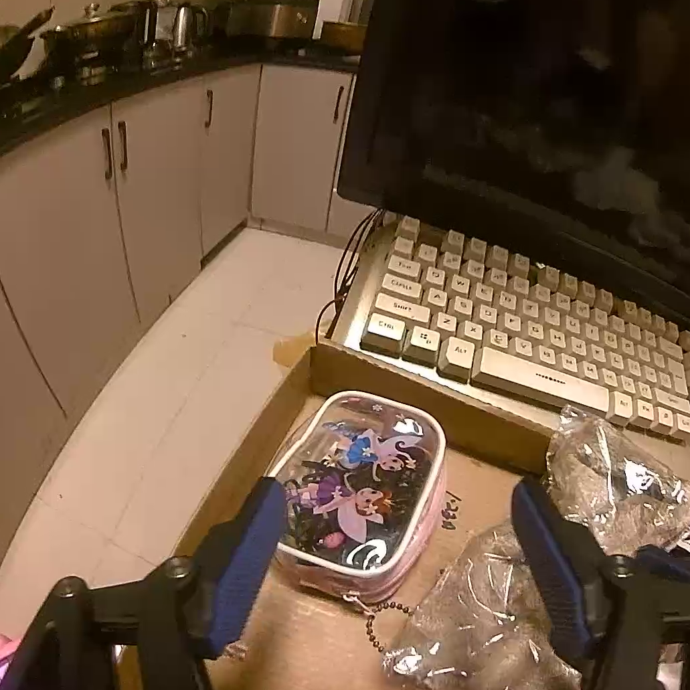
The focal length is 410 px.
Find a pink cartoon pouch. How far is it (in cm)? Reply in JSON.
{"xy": [361, 478], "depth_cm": 17.7}
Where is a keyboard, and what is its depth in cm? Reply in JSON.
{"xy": [462, 309], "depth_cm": 27.7}
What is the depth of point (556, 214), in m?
0.29
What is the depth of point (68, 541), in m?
0.66
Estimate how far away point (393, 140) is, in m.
0.27
